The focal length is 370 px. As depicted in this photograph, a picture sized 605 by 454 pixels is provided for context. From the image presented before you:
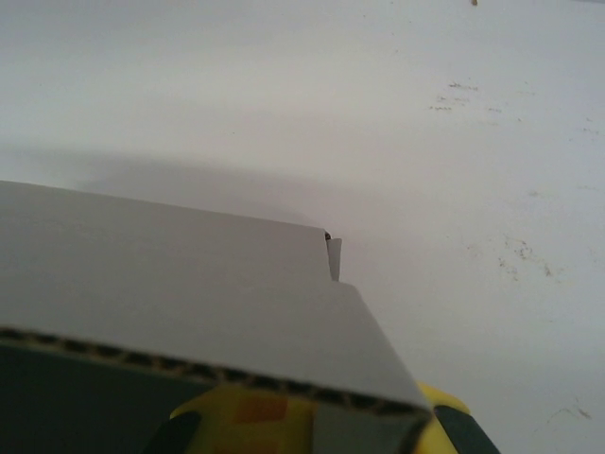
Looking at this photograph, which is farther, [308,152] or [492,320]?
[308,152]

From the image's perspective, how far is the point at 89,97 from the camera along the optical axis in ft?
0.801

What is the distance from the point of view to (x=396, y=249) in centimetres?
19.8

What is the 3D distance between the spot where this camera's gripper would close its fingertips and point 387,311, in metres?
0.096

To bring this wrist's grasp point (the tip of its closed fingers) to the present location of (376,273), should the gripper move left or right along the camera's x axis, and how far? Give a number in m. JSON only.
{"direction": "right", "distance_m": 0.036}

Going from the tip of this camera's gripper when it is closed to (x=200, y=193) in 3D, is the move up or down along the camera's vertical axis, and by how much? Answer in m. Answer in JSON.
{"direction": "up", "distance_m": 0.054}

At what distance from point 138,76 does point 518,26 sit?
31.3cm

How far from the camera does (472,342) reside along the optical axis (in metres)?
0.175

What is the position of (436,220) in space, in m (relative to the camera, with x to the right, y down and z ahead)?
(0.075, -0.003, 0.209)

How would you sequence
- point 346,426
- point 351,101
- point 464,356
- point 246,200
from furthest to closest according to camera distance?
1. point 351,101
2. point 246,200
3. point 464,356
4. point 346,426

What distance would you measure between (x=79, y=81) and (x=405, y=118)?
224 millimetres

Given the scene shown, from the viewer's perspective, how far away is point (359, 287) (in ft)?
0.611

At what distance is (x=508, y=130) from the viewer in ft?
0.816

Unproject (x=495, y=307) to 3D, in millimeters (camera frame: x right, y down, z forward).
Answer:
(96, 41, 184)

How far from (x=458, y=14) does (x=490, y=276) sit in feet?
0.812

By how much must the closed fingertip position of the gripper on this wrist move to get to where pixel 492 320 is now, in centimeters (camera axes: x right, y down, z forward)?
(9.2, 1.1, 8.8)

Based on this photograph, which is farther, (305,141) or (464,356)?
(305,141)

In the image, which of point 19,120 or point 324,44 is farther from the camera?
point 324,44

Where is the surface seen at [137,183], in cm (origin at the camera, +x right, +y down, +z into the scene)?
(-9.6, -2.5, 21.1)

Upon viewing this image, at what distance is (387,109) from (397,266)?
118 millimetres

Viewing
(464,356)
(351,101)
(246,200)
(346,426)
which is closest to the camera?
(346,426)

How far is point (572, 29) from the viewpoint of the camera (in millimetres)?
315

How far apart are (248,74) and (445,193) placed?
0.524 ft

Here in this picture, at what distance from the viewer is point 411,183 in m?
0.222

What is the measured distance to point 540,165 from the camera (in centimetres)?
23.4

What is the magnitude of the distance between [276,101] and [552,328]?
0.208 meters

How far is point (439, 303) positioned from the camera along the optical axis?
18.4cm
